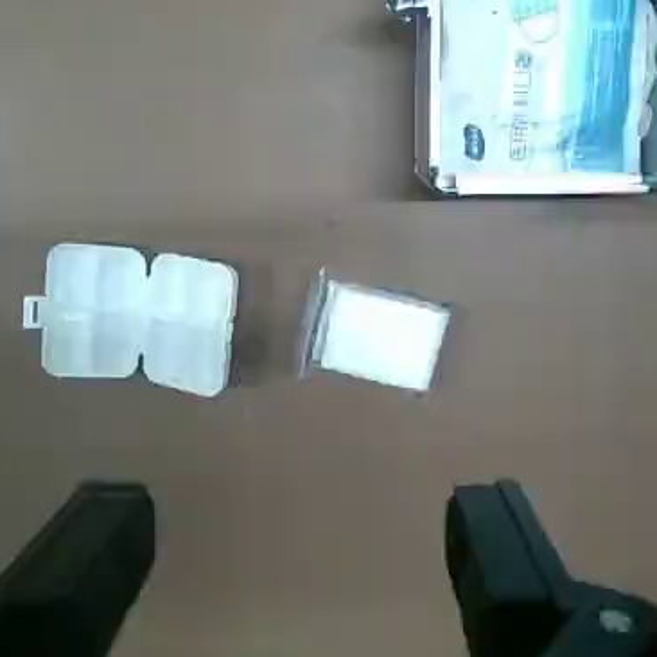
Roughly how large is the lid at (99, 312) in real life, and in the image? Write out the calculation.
Physical size ≈ 16.6 cm
Endpoints: (23, 302), (230, 330)
Size in pixels = √((230 - 23)² + (330 - 302)²) = 209 px
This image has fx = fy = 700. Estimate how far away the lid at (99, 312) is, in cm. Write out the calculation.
Depth = focal length × physical size / size in pixels = 700 × 16.6 / 209 = 55.6 cm
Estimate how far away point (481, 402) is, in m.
0.59
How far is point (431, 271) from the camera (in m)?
0.57
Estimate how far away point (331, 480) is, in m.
0.61
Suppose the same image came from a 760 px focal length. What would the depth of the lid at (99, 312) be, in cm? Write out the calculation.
Depth = focal length × physical size / size in pixels = 760 × 16.6 / 209 = 60.4 cm
